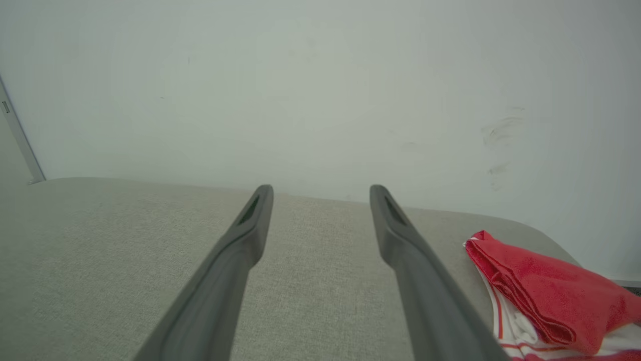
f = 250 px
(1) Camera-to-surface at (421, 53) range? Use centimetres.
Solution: Seen from the camera, the surface at (421, 53) lies at a depth of 51.2 cm.
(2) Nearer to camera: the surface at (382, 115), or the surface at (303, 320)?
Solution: Depth-wise, of the surface at (382, 115) and the surface at (303, 320), the nearer is the surface at (303, 320).
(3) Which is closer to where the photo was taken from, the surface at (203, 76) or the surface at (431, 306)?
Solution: Comparing how far the surface at (203, 76) and the surface at (431, 306) are from the camera, the nearer is the surface at (431, 306).
